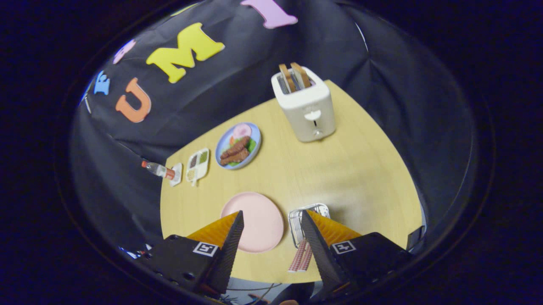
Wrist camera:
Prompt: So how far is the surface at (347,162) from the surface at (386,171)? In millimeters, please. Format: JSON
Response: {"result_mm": 119}

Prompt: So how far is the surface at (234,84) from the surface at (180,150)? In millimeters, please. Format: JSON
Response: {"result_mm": 566}

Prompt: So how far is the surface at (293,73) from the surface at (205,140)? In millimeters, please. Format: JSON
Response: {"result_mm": 547}

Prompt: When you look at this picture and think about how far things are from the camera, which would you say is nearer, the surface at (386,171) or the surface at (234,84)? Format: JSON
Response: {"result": "surface at (386,171)"}

